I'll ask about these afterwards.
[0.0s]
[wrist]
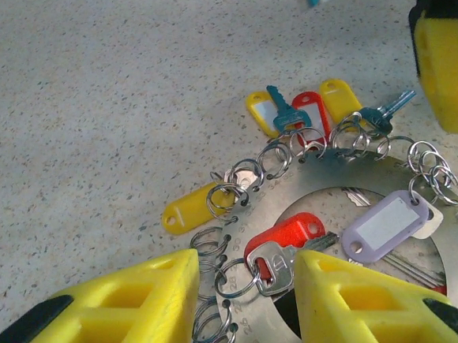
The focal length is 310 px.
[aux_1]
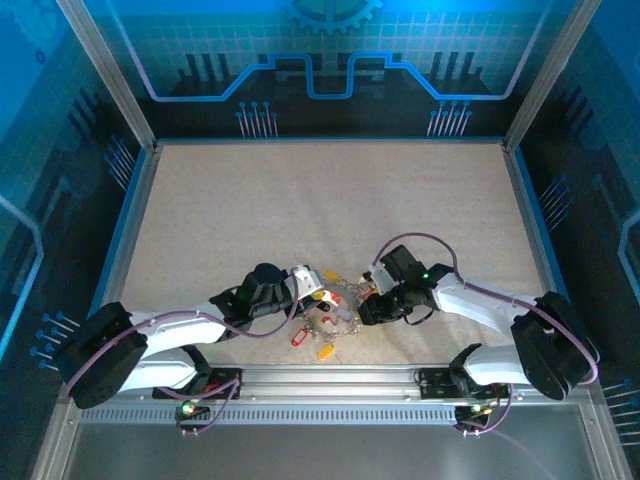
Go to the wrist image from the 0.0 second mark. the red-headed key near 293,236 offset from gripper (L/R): right: 0.026 meters
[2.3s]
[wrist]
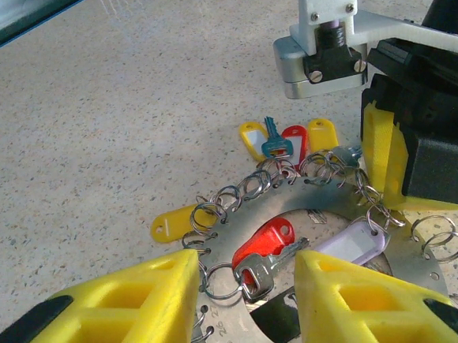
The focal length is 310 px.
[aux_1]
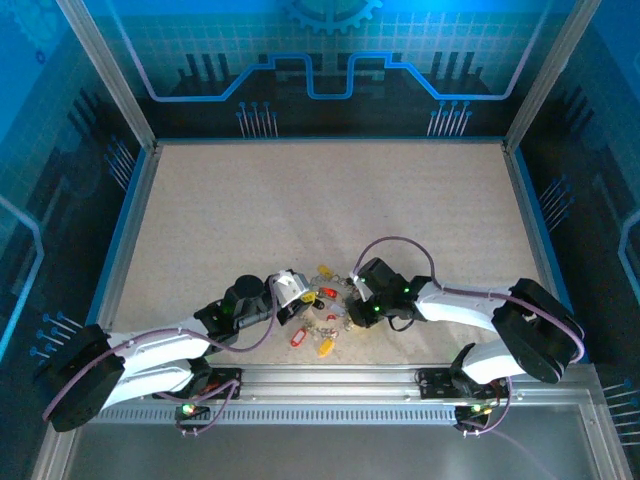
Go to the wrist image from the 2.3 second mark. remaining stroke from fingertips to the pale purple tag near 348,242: 0.077 meters
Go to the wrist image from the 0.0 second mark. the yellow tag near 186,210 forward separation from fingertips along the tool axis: 0.084 meters
